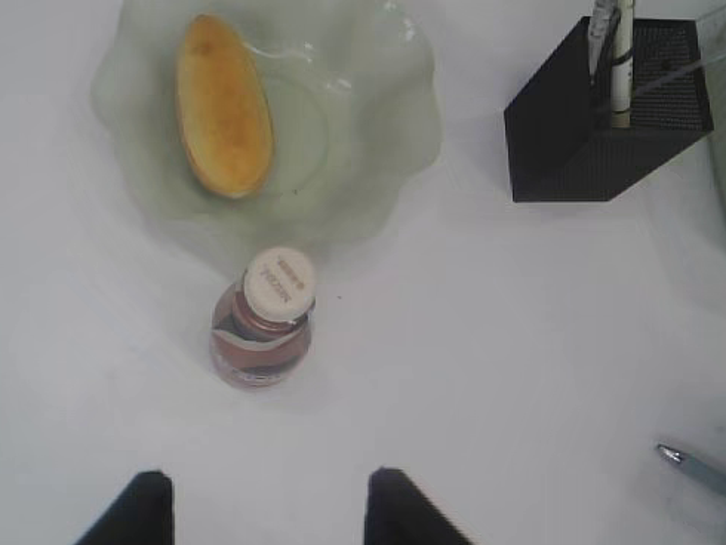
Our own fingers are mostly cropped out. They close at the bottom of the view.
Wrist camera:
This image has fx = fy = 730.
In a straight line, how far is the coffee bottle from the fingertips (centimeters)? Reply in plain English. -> The separation between the fingertips and the coffee bottle measures 20.5 cm.
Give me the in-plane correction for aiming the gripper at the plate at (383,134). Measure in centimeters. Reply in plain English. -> The planar move that aligns the end effector with the plate is 7.9 cm right and 2.0 cm up.
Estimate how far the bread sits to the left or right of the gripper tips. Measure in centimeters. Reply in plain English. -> With respect to the gripper tips, the lateral displacement of the bread is 2.5 cm left.
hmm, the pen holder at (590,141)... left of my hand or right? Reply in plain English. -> For alignment with the pen holder, the direction of travel is right.
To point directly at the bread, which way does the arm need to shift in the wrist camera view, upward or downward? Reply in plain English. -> In the camera picture, the jaws need to travel toward the bread by going up.
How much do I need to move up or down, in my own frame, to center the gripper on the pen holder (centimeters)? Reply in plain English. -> To line the gripper up with the pen holder in its own frame, it must move 2.2 cm up.
